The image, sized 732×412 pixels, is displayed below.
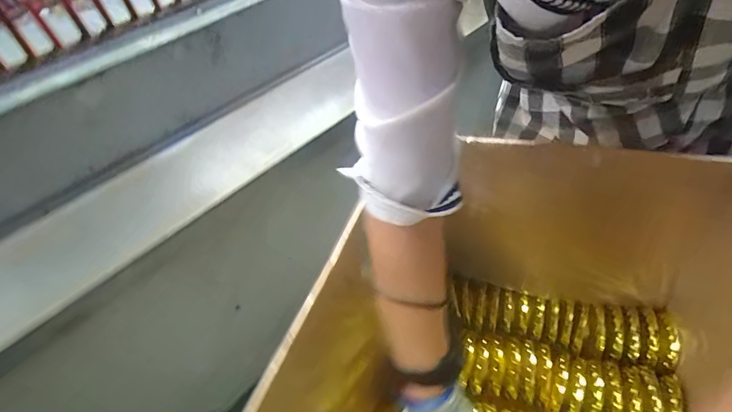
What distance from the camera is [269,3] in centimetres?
95.8

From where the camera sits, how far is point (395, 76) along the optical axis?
28.5 centimetres

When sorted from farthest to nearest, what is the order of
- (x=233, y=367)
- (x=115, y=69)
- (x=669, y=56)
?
(x=233, y=367) > (x=115, y=69) > (x=669, y=56)

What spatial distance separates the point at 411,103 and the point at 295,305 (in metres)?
0.90

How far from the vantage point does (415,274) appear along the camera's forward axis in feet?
1.23

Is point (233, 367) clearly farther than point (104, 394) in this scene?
Yes

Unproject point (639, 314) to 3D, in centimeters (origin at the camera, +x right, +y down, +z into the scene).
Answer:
(39.1, 15.4, 54.8)

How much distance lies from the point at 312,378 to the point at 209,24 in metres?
0.80

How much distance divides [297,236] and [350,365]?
606 millimetres

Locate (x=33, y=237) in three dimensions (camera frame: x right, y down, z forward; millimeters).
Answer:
(-583, 55, 672)

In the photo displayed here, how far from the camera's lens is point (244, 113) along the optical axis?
2.697 ft

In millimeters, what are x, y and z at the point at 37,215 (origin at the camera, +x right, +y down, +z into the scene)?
(-578, 17, 673)

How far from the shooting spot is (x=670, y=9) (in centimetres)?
22.7

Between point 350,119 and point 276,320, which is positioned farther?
point 276,320

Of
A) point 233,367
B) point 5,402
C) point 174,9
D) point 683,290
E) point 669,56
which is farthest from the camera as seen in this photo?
point 233,367

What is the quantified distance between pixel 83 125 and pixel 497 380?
2.725 feet

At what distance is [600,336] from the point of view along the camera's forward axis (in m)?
0.55

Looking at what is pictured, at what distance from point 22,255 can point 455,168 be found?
2.527 ft

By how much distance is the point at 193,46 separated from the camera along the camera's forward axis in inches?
32.03

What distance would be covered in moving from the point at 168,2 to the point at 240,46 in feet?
0.58

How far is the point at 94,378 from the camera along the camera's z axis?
2.293 ft

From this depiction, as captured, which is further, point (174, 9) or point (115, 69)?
point (174, 9)

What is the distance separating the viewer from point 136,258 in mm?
577
